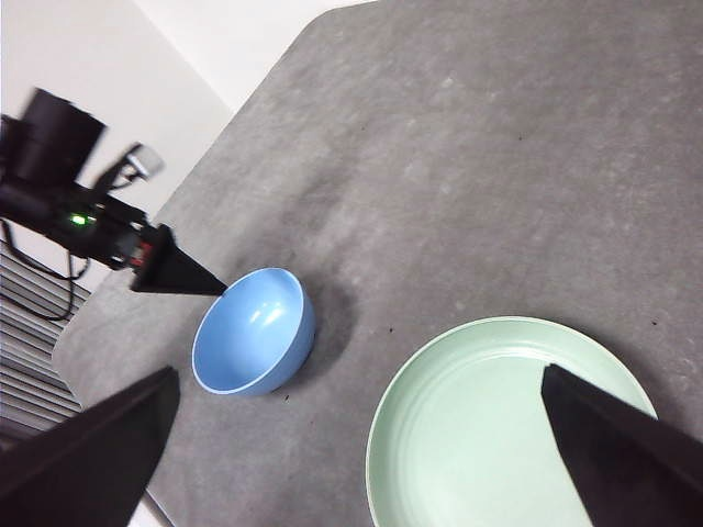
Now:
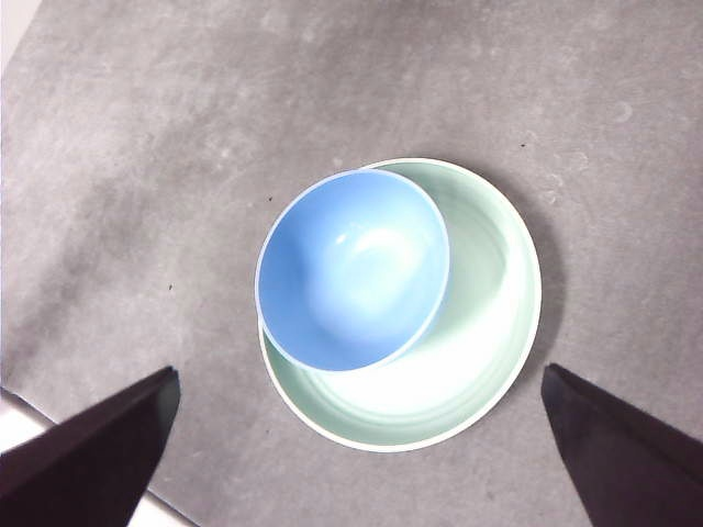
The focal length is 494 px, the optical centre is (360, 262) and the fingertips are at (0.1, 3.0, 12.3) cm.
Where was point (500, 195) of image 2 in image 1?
[628, 374]
